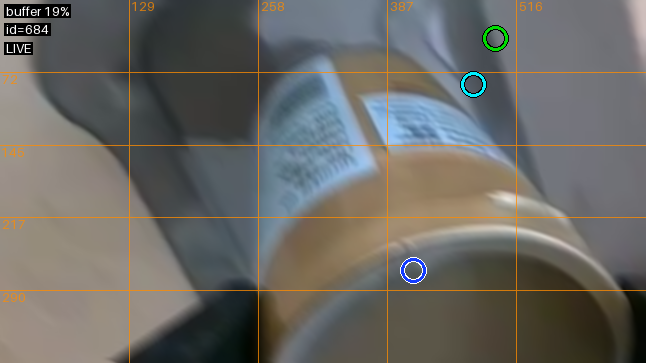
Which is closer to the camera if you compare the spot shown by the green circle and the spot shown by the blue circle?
spot shown by the blue circle

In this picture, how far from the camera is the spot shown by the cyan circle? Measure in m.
0.242

